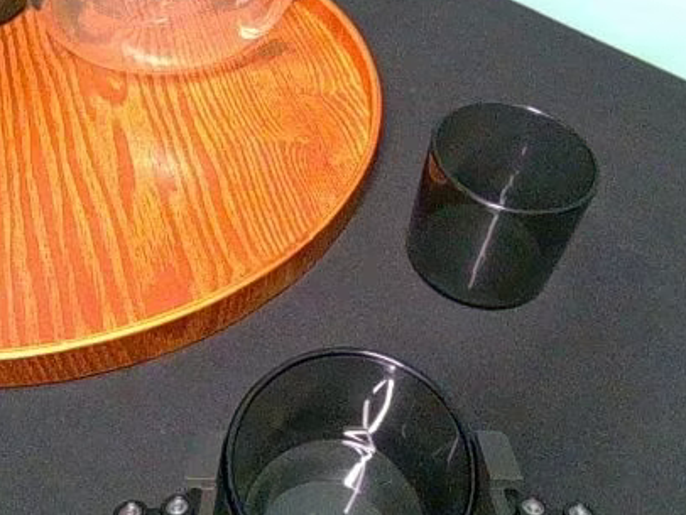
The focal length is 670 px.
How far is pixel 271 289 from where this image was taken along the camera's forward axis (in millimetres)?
263

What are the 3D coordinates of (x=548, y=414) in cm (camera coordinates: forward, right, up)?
(24.7, 7.6, -5.8)

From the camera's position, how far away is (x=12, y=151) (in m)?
0.308

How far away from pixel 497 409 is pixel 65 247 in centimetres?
18.4

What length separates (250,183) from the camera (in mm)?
306

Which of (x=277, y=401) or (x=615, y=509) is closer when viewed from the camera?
(x=277, y=401)

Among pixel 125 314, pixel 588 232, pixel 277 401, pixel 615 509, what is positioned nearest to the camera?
pixel 277 401

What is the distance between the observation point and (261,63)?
1.212 ft

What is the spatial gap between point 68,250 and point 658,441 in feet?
0.788

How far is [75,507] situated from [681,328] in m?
0.242

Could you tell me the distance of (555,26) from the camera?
0.433 metres

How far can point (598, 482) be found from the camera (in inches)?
9.10

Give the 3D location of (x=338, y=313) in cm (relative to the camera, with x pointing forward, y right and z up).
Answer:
(26.9, -0.2, -2.2)

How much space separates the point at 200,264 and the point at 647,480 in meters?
0.185

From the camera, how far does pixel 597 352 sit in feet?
0.876

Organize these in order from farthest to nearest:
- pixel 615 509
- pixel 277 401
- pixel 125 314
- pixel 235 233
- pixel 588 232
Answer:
pixel 588 232, pixel 235 233, pixel 125 314, pixel 615 509, pixel 277 401

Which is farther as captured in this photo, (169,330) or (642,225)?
(642,225)

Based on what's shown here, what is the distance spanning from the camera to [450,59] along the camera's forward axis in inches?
15.61

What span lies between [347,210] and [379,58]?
14.0 centimetres

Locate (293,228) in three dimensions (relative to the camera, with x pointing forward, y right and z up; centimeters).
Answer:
(28.9, -2.2, 1.3)

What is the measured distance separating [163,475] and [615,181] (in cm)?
25.5

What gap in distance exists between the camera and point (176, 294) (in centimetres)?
26.1

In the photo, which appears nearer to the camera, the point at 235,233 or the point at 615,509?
the point at 615,509
